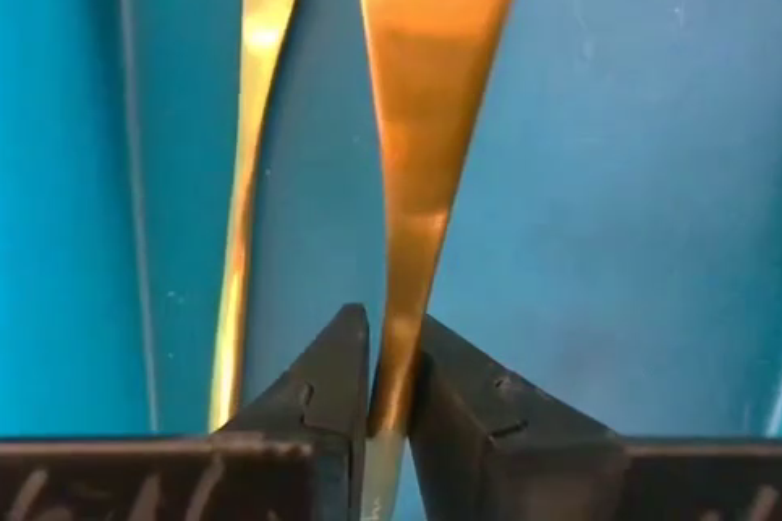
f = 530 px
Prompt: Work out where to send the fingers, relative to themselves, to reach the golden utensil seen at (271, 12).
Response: Left: 2.5 cm, up: 6.3 cm, forward: 3.5 cm.

